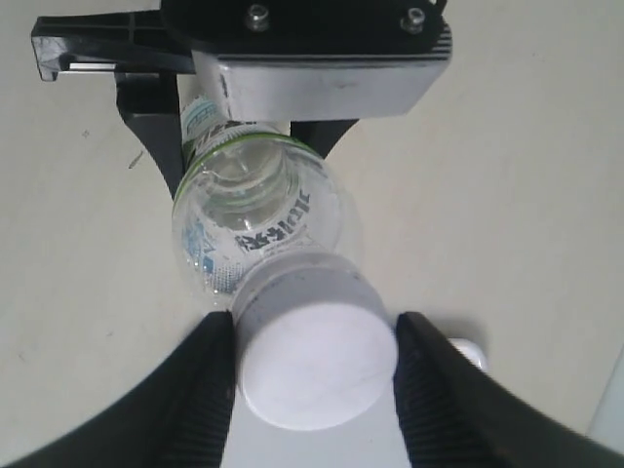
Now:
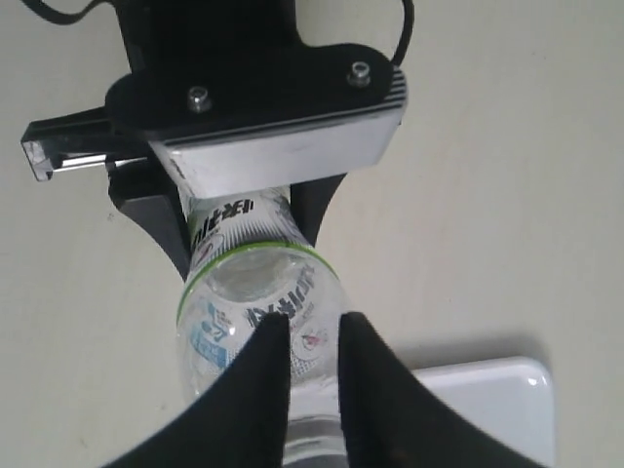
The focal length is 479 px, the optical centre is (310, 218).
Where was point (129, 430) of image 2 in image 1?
[71, 351]
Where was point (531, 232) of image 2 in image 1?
[495, 224]
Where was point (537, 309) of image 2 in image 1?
[485, 297]
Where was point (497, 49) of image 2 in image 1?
[500, 39]
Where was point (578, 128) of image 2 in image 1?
[558, 133]
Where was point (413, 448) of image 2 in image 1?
on the gripper
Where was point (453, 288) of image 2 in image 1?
[413, 264]
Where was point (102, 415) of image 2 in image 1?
[45, 332]
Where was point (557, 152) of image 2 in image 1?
[534, 152]
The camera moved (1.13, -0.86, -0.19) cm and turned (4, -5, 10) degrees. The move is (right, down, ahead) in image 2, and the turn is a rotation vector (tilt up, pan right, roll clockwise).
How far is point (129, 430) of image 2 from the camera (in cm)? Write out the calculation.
In image 1: (71, 351)
Lens distortion: small
With the camera's turn undone = (71, 351) rotated by (-4, 5, -10) degrees = (145, 418)
Disparity in x = 145 - 129 = 16 px
Pixels from centre = 145 - 310 = -165 px
Depth = (focal length * move right - pixels from centre * move ahead) / disparity = (479 * 1.13 - (-165) * (-0.19)) / 16 = (541.27 - 31.35) / 16 = 509.92 / 16 = 31.9 cm
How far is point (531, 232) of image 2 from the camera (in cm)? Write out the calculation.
In image 1: (495, 224)
Lens distortion: small
With the camera's turn undone = (495, 224) rotated by (-4, 5, -10) degrees = (546, 221)
Disparity in x = 546 - 531 = 15 px
Pixels from centre = 546 - 310 = 236 px
Depth = (focal length * move right - pixels from centre * move ahead) / disparity = (479 * 1.13 - 236 * (-0.19)) / 15 = (541.27 - (-44.84)) / 15 = 586.11 / 15 = 39.1 cm
